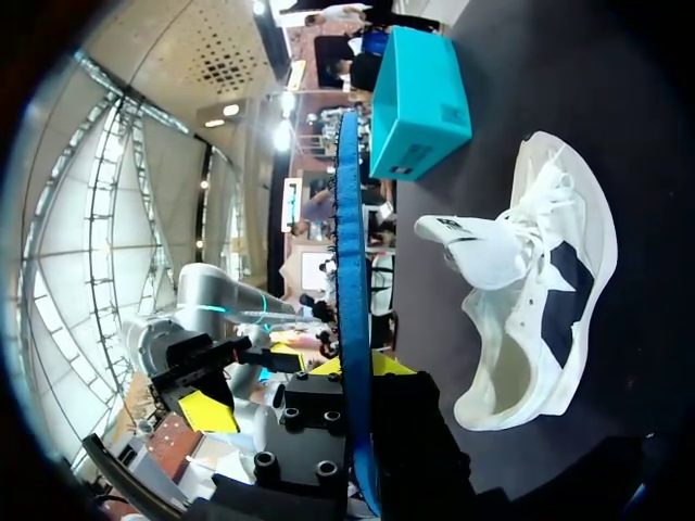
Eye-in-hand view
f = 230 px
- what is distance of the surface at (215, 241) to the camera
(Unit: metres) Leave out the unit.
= 5.360
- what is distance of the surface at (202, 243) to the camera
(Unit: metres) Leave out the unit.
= 4.828
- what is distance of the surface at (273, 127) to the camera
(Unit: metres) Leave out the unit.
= 4.831
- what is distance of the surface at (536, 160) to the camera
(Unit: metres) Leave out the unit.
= 0.142
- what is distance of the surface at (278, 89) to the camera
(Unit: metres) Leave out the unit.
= 4.177
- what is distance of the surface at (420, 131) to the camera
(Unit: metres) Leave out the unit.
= 0.345
